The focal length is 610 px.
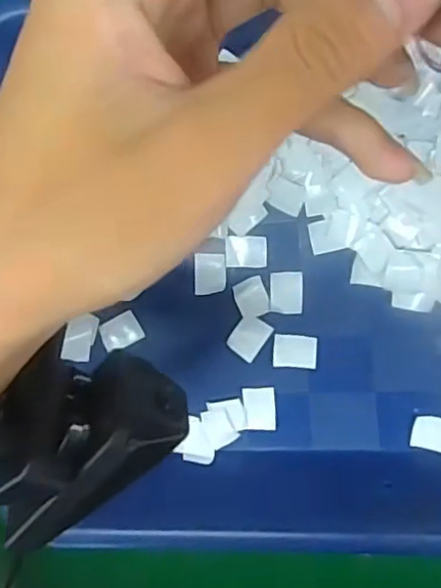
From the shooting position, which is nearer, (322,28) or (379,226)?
(322,28)

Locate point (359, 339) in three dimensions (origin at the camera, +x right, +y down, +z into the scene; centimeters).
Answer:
(6.5, 2.0, 29.7)

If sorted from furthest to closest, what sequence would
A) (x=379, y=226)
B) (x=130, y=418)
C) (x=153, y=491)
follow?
(x=153, y=491), (x=379, y=226), (x=130, y=418)

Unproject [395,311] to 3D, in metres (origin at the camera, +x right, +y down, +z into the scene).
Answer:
(0.081, 0.007, 0.291)

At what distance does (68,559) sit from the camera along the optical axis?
1.251ft

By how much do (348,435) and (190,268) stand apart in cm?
10.9

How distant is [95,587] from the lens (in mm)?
377

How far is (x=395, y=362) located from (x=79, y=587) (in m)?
0.223

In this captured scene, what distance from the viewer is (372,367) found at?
30.0 centimetres

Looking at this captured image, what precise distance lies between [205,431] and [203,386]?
0.071ft

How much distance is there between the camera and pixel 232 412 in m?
0.312

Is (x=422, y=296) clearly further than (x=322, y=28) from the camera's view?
Yes

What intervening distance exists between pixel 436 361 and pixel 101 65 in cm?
22.9

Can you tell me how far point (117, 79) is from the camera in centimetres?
11.8

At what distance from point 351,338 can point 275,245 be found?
0.056 m

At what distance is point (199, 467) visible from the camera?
31.5cm

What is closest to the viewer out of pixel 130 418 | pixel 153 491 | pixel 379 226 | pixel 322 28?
pixel 322 28

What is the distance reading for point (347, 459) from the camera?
0.312 metres

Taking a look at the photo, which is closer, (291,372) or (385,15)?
(385,15)

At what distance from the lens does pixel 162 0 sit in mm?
120

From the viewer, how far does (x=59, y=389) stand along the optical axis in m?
0.191

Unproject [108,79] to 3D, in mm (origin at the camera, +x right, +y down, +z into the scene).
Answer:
(-22, -43, 117)

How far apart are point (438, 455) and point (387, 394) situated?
3.5cm
